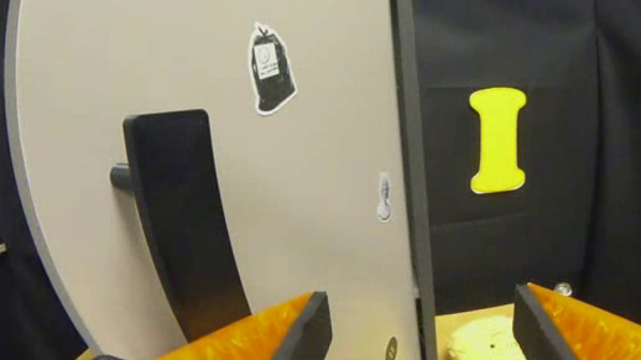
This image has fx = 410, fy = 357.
Along the camera's viewing axis, pixel 564,282 is 104.8cm out.
The difference in camera distance, pixel 496,285 minus pixel 427,350, is 58.8cm.
The Euclidean distance from pixel 477,56 to pixel 551,136 measures 32.6cm.
Checking pixel 637,344 against pixel 551,136, the one with less depth is pixel 637,344.
In this image, the depth of pixel 477,56 is roughly 90.1cm.
The distance from the camera to pixel 610,172 is 90.6cm.
